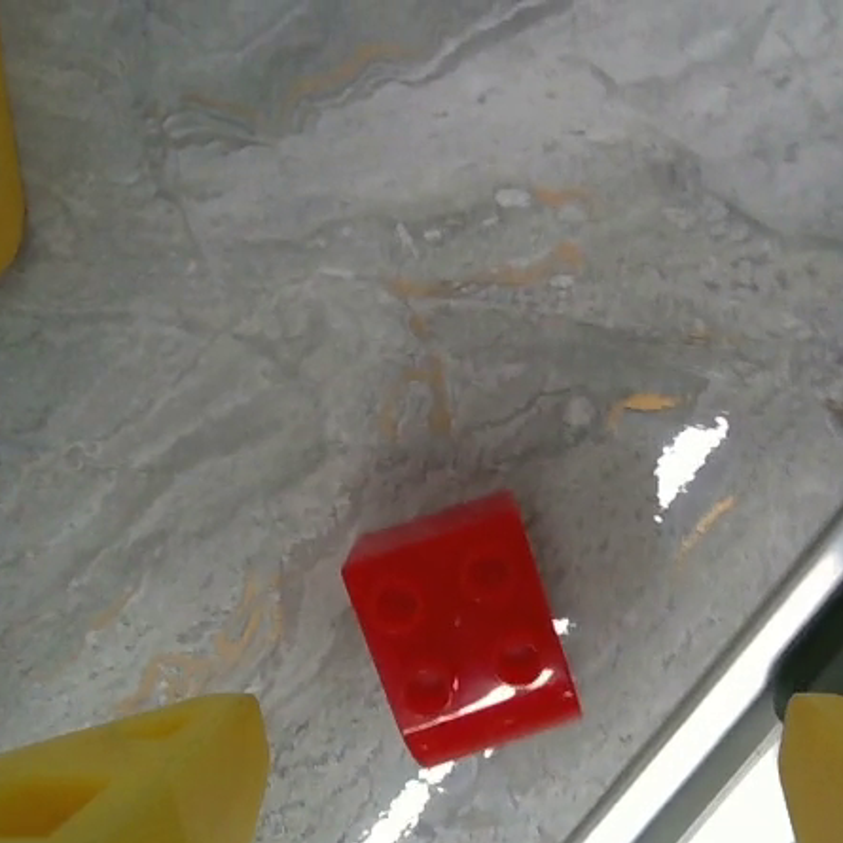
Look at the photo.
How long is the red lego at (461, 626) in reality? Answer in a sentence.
At full length, the red lego at (461, 626) measures close to 4.4 cm.
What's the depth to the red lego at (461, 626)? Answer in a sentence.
From the viewpoint of this photo, the red lego at (461, 626) is 12.6 cm away.
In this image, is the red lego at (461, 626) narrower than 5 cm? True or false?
true
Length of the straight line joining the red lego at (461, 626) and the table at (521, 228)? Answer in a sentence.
The red lego at (461, 626) and the table at (521, 228) sit about 7.2 cm from each other.
